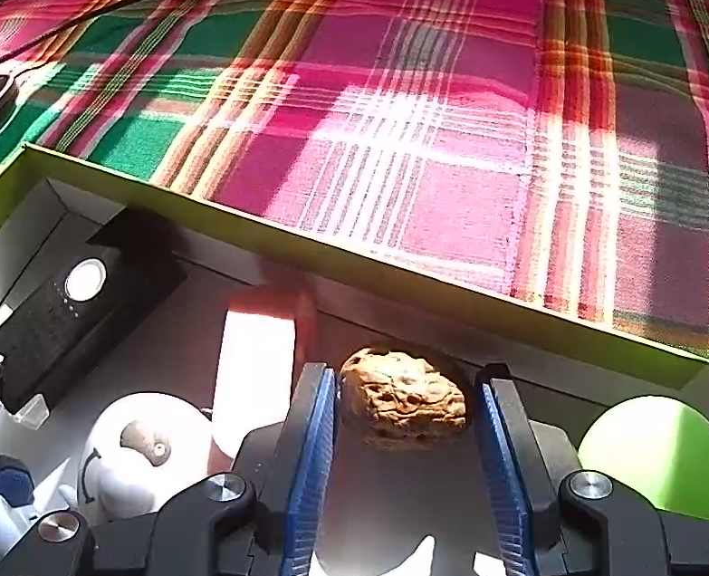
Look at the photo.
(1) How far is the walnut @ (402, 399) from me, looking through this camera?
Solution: Around 11.2cm
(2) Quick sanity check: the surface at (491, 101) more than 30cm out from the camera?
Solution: No
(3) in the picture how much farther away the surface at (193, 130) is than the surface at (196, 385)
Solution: Around 5.5cm
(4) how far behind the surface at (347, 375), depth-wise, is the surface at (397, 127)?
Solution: Around 7.2cm
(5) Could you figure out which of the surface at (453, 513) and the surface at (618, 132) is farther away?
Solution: The surface at (618, 132)
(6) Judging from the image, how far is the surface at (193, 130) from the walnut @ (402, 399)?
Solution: Around 14.1cm
